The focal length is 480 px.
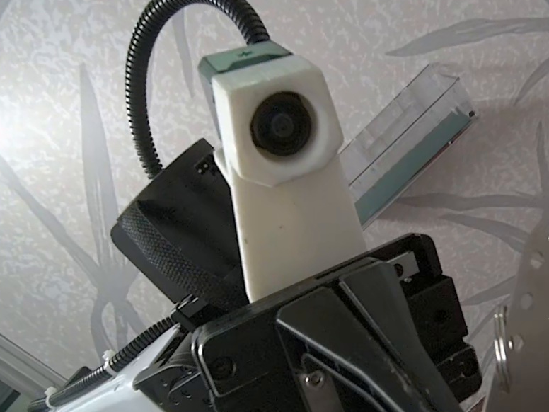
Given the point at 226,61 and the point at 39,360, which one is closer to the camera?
the point at 226,61

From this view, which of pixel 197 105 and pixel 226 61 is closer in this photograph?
pixel 226 61

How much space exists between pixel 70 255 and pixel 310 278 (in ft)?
2.248

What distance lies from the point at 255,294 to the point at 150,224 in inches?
3.05

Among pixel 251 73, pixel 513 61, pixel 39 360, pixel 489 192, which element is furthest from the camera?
pixel 39 360

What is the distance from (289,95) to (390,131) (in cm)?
53.9

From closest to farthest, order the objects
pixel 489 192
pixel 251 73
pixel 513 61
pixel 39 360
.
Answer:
pixel 251 73 → pixel 513 61 → pixel 489 192 → pixel 39 360

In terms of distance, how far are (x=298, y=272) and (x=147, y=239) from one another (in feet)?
0.310

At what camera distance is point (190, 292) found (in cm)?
26.3

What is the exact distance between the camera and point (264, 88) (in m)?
0.158

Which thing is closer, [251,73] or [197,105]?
[251,73]

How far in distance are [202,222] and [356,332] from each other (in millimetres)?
119

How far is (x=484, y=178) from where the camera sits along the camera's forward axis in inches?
26.82

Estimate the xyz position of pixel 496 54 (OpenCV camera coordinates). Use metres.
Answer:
(0.314, -0.206, 0.643)

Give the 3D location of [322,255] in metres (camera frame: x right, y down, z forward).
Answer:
(0.019, 0.018, 0.183)

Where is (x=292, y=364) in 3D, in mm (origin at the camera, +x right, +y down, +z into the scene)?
(7, 51, 164)

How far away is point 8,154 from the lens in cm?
77.8

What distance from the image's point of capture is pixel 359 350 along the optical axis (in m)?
0.138

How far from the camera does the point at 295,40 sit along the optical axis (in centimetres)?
68.7

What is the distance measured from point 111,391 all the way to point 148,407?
41 mm

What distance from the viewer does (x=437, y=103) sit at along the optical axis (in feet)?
1.855

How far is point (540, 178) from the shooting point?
0.666 meters

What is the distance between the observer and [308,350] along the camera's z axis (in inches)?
6.15
